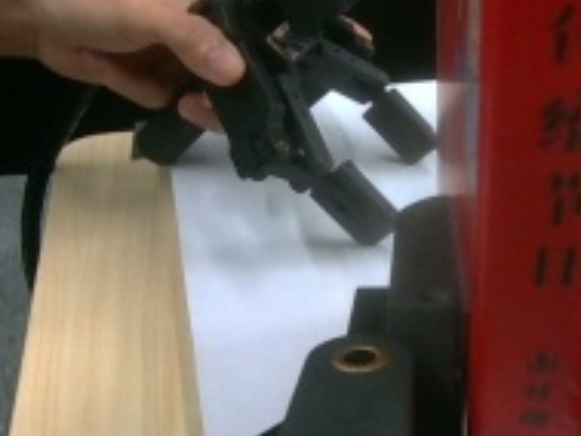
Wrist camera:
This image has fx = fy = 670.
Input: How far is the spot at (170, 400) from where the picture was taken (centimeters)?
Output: 26.8 cm
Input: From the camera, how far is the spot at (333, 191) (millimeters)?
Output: 294 mm
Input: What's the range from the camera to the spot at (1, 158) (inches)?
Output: 56.2 in
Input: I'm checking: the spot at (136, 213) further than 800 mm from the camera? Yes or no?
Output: No
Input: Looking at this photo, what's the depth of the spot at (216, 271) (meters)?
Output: 0.298 m
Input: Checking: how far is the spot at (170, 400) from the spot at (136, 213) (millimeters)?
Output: 129 mm
